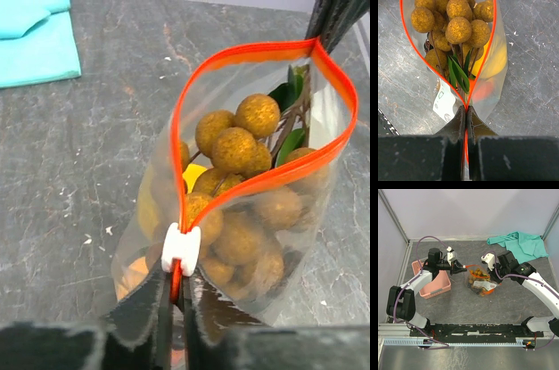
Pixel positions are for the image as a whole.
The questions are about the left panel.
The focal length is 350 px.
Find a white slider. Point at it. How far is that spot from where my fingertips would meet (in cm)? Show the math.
Where the fingertips would meet: at (177, 258), depth ≈ 14.9 cm
White slider: at (181, 249), depth ≈ 11.4 cm
Ahead = object depth - fingertip depth = 11.4 - 14.9 = -3.5 cm
Right of the fingertips ≈ 0.2 cm
Down from the fingertips ≈ -0.8 cm
Straight-line distance = sqrt(ahead^2 + right^2 + down^2) = sqrt((-3.5)^2 + 0.2^2 + (-0.8)^2) = 3.6 cm
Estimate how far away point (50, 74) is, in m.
0.498
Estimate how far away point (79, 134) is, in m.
0.449
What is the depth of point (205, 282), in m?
0.106
